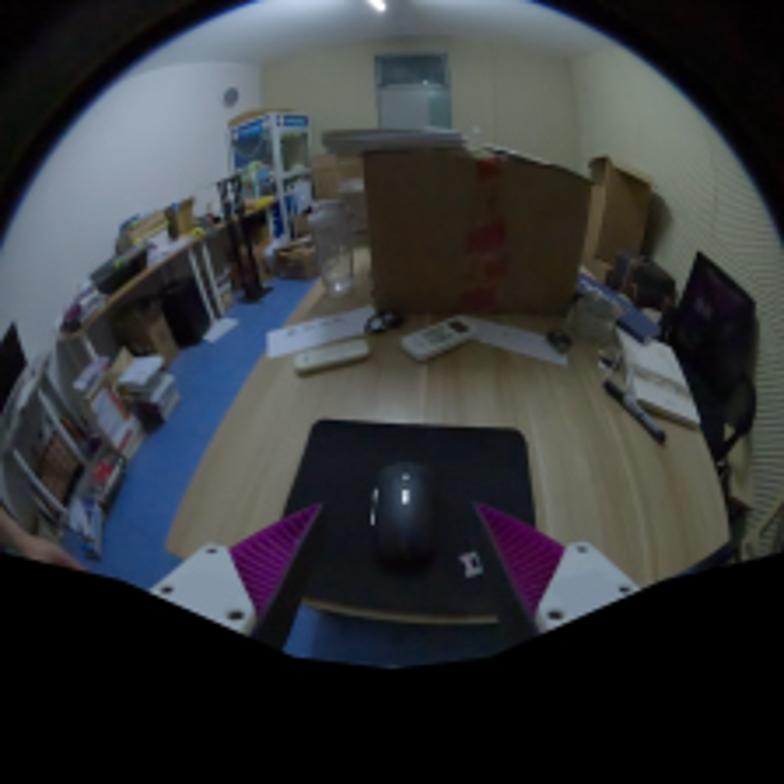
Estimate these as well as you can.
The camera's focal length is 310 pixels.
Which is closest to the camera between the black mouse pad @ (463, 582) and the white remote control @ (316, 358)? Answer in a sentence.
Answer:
For the black mouse pad @ (463, 582) versus the white remote control @ (316, 358), closer to the camera is the black mouse pad.
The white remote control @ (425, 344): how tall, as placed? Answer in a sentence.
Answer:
In this pose, the height of the white remote control @ (425, 344) is 1.8 cm.
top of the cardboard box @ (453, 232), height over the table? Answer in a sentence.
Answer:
The top of the cardboard box @ (453, 232) is 29.5 cm above the table.
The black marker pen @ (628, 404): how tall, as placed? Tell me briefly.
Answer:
The black marker pen @ (628, 404) stands 1.6 cm high.
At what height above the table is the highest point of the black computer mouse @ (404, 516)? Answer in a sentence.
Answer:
The top of the black computer mouse @ (404, 516) is 4.3 cm above the table.
